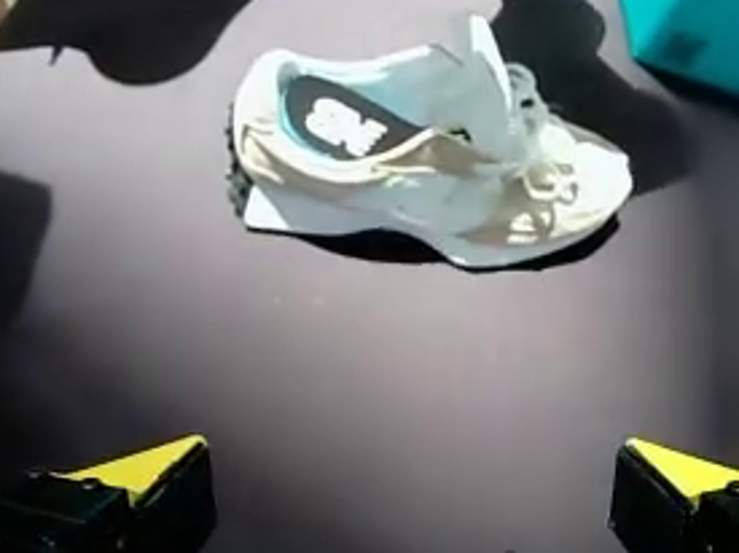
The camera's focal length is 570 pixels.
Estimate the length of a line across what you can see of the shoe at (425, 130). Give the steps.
Real size ≈ 14.5 cm
Edge pixels: (412, 48), (447, 257)
Size in the image = sqrt((447 - 412)^2 + (257 - 48)^2) = 212 px
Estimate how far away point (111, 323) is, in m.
0.342
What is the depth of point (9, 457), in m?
0.289
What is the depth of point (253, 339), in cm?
35.9
